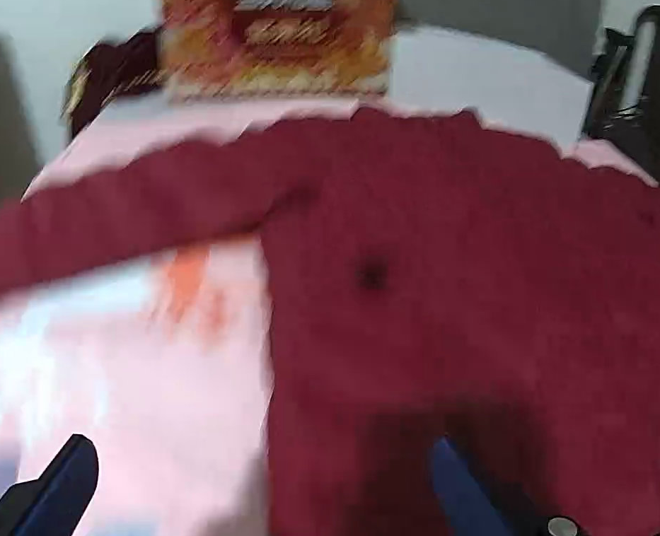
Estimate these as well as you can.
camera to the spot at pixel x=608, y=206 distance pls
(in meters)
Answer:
0.441 m
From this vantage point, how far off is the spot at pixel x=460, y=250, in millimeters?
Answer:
344 mm
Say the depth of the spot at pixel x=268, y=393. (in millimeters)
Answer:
253 mm
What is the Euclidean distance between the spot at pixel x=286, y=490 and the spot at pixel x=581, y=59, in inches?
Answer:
46.6 in
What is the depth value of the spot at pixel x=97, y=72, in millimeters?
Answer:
712 mm
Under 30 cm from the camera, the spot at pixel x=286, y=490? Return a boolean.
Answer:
true
